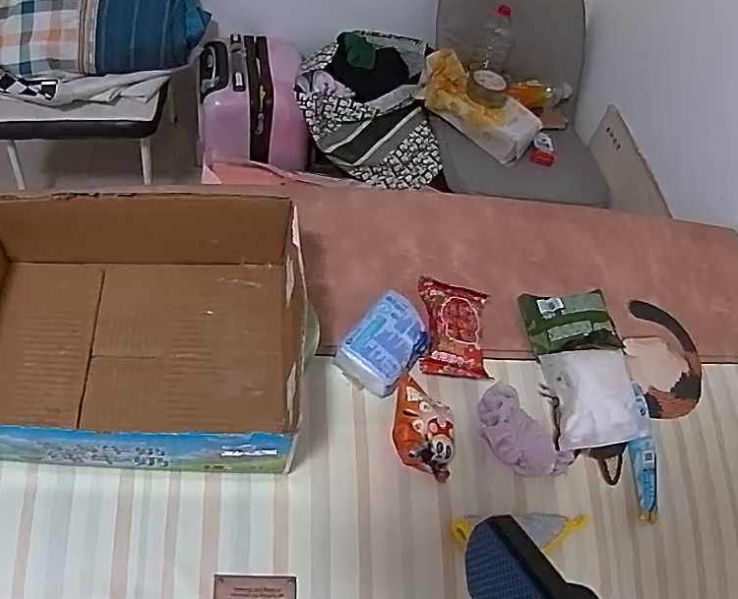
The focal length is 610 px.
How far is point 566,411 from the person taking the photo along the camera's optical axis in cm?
61.6

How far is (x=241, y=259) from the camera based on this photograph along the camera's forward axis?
2.151ft

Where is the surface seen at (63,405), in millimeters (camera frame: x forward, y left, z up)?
(528, 296, -104)

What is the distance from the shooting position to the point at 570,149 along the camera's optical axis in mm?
1386

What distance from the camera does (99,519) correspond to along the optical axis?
1.589 ft

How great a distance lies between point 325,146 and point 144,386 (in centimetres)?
83.0

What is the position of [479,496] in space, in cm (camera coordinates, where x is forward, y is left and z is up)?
(57.7, -11.7, -19.1)

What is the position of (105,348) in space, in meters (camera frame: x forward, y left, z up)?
(0.573, 0.267, -0.049)

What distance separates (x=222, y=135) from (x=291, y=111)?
158 mm

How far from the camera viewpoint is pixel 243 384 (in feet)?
1.915

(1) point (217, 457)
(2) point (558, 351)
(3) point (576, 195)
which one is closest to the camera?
(1) point (217, 457)

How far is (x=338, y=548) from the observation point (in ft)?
1.709

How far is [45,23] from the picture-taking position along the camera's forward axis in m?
1.072

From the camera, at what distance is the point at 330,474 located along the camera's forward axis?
559 mm

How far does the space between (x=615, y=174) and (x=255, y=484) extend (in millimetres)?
1139

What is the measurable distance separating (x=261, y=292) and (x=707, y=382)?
596 millimetres

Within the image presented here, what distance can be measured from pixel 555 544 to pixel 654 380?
0.265 m

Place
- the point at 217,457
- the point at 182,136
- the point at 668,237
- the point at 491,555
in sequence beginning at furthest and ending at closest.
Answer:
1. the point at 182,136
2. the point at 668,237
3. the point at 217,457
4. the point at 491,555

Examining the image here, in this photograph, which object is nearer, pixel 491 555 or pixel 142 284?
pixel 491 555

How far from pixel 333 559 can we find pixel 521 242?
465 millimetres

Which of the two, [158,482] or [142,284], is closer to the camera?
[158,482]

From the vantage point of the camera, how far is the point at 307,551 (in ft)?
1.685

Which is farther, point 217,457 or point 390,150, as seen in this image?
point 390,150
